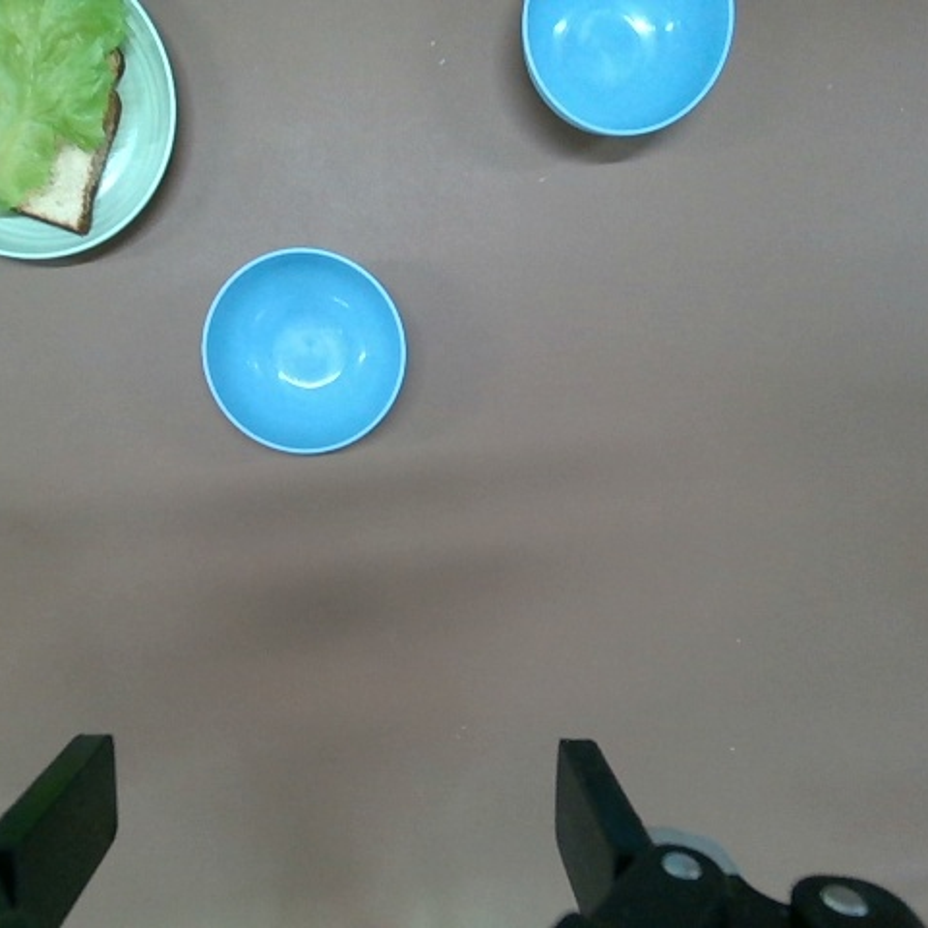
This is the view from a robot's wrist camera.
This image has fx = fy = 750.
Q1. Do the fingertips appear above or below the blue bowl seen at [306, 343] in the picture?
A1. below

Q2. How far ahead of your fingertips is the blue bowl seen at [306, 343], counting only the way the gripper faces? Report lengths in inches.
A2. roughly 15.1 inches

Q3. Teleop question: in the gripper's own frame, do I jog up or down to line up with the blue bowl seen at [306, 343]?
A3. up

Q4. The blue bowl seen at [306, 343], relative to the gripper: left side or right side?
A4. left

